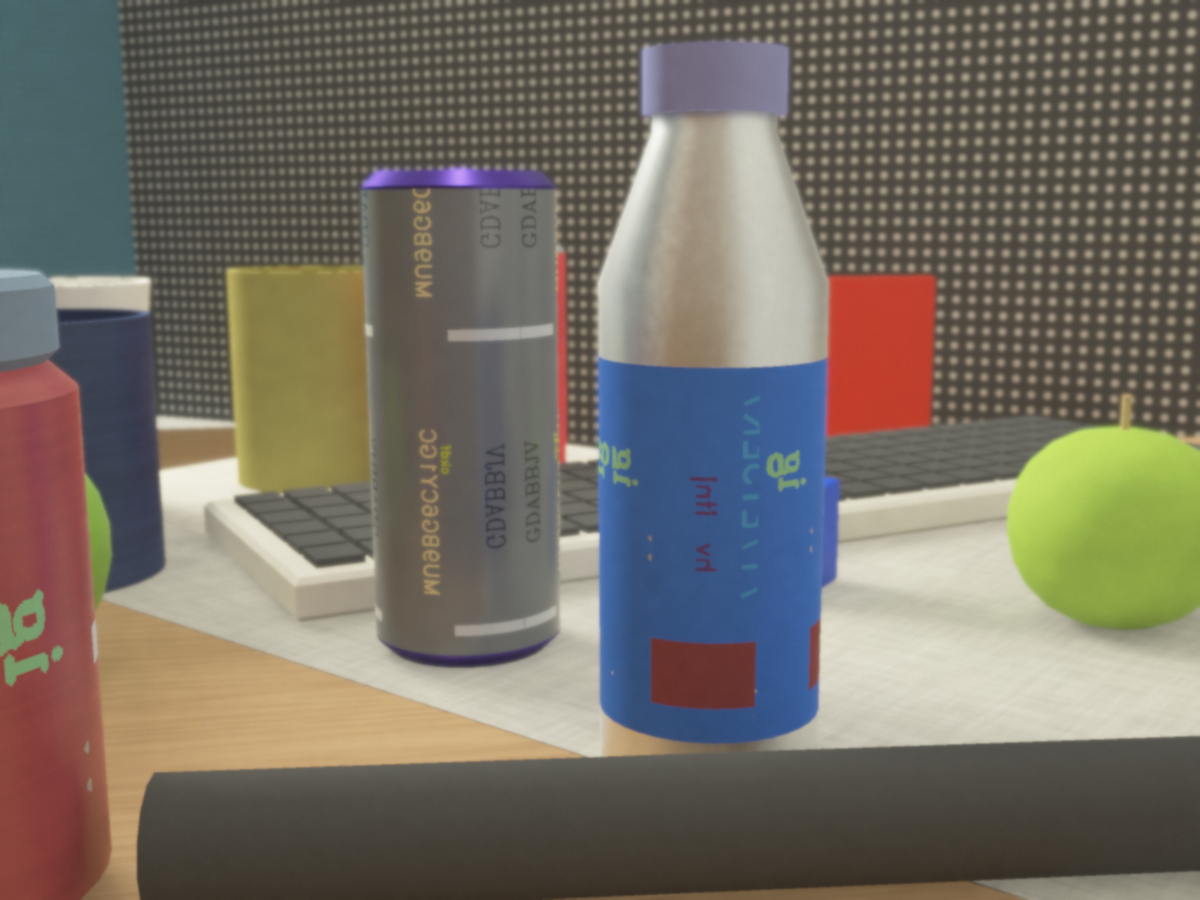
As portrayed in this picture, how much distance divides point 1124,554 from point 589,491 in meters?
0.209

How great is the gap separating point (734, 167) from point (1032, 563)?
18.5 cm

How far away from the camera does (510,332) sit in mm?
356

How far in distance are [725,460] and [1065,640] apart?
6.86 inches

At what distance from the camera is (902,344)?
2606 millimetres

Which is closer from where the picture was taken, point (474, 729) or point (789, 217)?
point (789, 217)

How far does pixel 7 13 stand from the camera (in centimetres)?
441.3

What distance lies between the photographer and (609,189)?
414.4 cm

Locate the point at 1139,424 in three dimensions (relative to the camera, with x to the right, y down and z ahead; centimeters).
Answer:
(143.5, -6.8, 360.2)

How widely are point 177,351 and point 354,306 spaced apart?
462.6cm

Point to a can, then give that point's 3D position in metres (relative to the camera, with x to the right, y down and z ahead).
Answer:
(463, 412), at (-0.036, -0.010, 0.355)

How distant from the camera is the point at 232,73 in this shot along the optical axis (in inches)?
184.09

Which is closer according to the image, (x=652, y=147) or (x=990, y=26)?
(x=652, y=147)

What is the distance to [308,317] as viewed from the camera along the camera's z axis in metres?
0.588

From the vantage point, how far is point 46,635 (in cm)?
22.4

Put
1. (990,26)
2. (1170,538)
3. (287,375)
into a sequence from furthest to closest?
(990,26) > (287,375) > (1170,538)

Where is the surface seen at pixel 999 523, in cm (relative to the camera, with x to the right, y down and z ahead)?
(15.9, 2.9, 54.0)

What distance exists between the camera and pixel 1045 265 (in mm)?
3639
